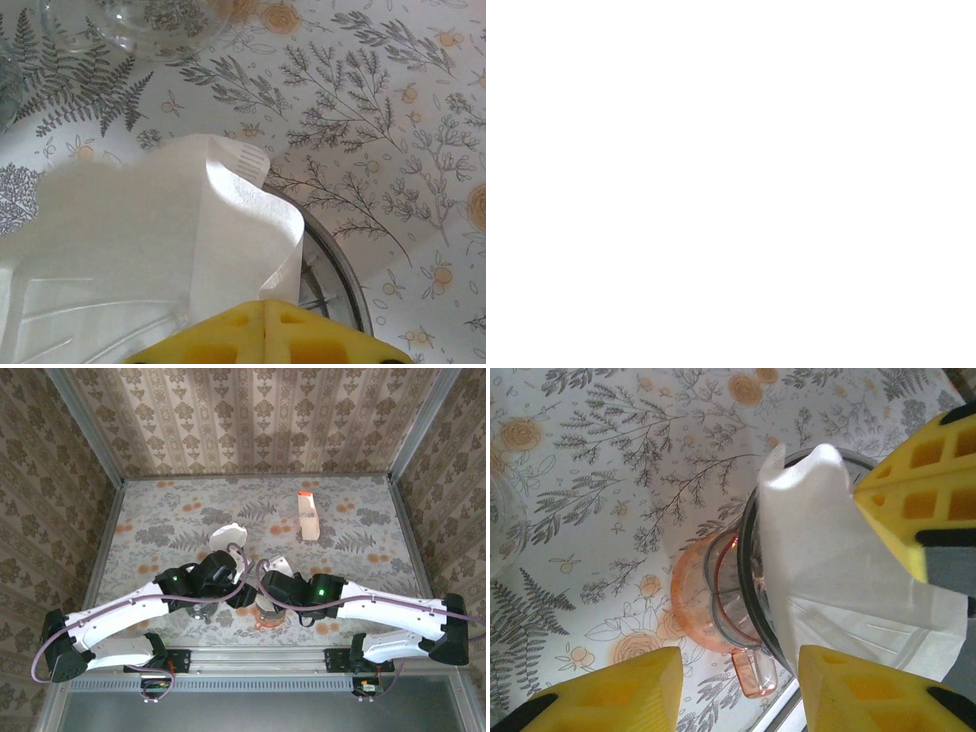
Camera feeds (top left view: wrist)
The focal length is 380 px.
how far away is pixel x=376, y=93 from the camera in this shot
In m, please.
0.289 m.
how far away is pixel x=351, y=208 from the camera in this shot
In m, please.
0.273 m.
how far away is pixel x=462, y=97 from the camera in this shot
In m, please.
0.292 m.
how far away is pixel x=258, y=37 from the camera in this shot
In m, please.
0.293 m.
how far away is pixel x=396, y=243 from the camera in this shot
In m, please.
0.269 m.
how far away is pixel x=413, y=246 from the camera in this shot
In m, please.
0.269 m.
